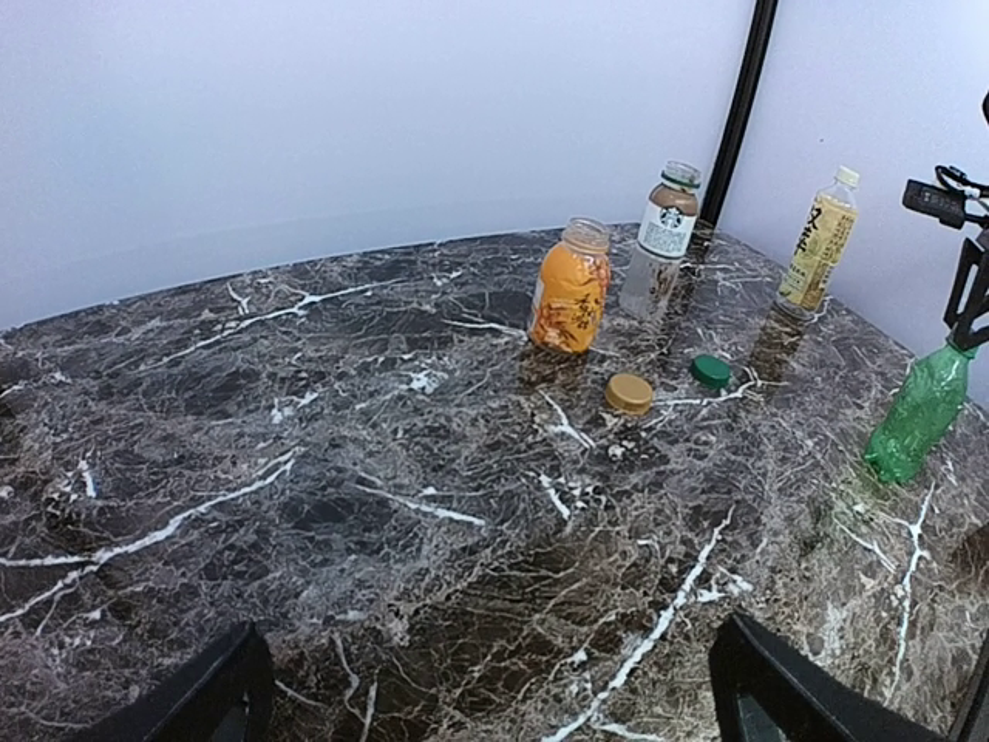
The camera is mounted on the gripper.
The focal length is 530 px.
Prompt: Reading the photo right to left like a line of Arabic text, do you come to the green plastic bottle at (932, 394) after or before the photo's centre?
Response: Before.

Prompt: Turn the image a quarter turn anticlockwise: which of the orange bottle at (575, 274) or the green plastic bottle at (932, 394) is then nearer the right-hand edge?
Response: The green plastic bottle.

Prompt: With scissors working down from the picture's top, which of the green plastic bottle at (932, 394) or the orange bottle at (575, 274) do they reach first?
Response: The orange bottle.

